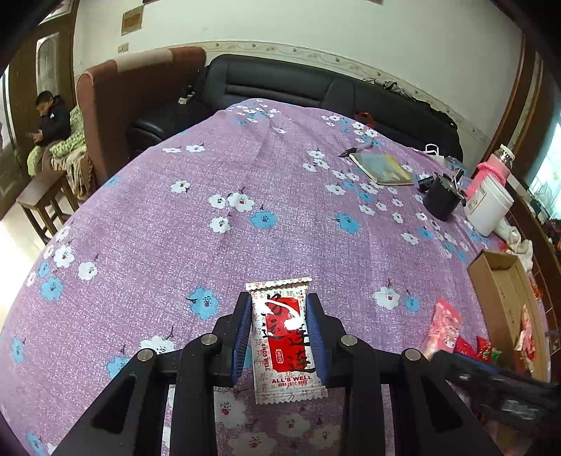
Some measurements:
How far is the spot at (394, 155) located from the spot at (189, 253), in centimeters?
The distance is about 42.5 cm.
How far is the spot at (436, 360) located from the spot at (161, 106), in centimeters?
The distance is about 151.4 cm.
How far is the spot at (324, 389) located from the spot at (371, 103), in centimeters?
The distance is about 141.5 cm.
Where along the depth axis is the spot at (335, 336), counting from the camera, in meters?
0.082 m, roughly.
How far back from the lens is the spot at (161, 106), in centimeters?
It's 98.5 cm away.
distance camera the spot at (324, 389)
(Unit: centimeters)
Depth: 9.4 cm.
